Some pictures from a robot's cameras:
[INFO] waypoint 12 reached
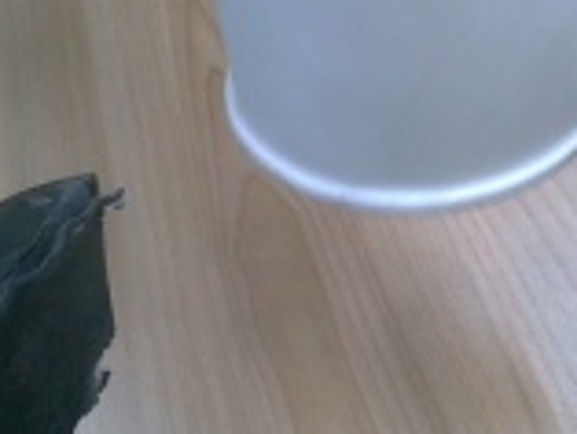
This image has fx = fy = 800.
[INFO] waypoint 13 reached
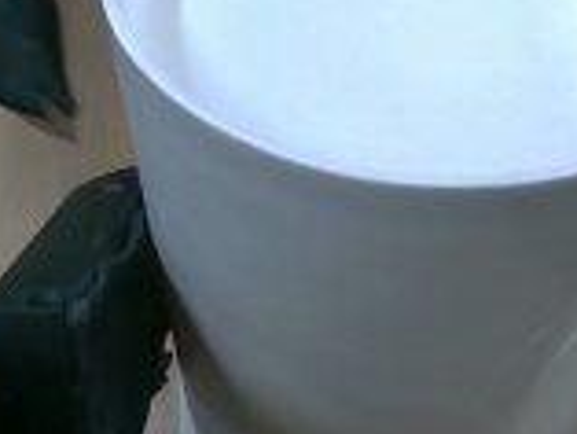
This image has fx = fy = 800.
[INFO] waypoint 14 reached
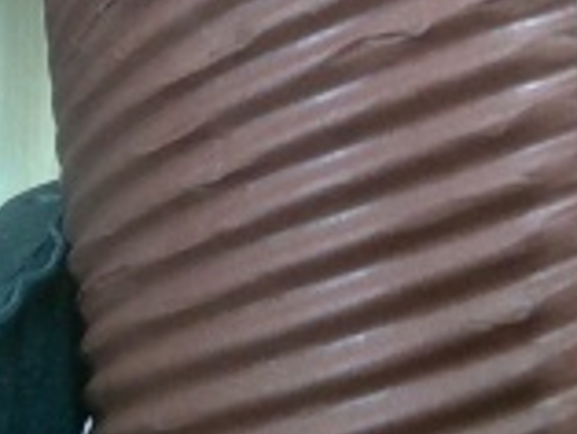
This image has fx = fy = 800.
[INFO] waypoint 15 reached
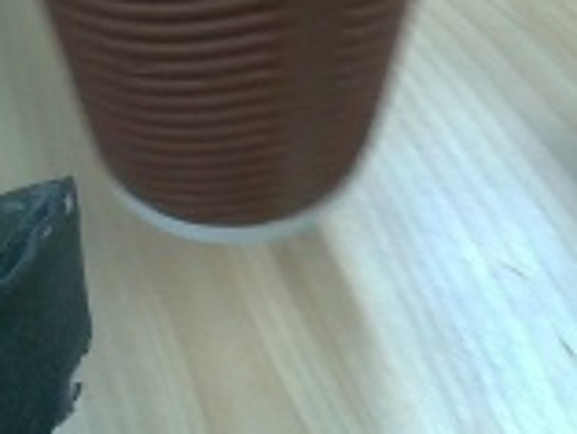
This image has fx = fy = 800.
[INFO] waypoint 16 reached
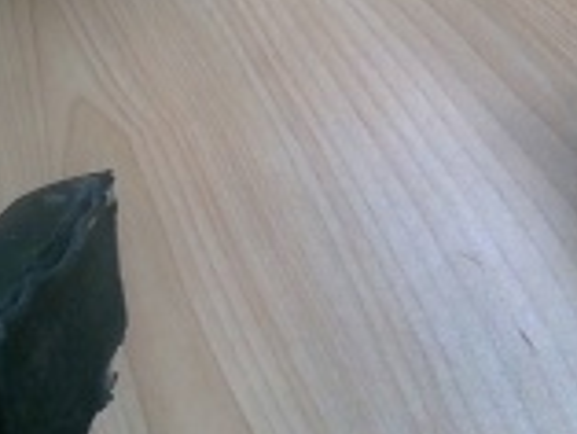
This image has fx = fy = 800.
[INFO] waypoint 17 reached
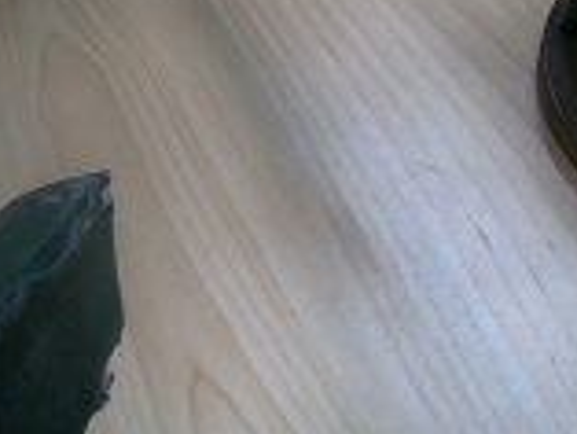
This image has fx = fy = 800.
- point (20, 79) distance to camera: 25.2 cm
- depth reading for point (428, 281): 20.1 cm
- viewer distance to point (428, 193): 21.5 cm
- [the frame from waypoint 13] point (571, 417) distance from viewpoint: 7.5 cm
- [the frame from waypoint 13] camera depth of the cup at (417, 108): 5.7 cm
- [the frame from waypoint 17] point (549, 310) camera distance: 19.4 cm
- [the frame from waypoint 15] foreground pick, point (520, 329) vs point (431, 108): point (520, 329)
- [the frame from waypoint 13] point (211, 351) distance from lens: 7.7 cm
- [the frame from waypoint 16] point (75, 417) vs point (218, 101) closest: point (75, 417)
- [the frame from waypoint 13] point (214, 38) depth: 6.2 cm
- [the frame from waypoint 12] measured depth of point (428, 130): 12.8 cm
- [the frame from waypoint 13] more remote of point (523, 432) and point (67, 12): point (67, 12)
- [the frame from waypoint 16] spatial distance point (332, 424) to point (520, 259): 6.4 cm
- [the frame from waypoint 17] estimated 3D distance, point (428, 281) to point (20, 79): 14.2 cm
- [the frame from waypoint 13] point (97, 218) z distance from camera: 8.2 cm
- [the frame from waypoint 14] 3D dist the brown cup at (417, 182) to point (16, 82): 27.4 cm
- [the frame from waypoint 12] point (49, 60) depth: 33.7 cm
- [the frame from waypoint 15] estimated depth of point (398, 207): 22.9 cm
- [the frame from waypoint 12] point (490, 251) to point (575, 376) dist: 4.4 cm
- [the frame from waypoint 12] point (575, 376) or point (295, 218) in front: point (575, 376)
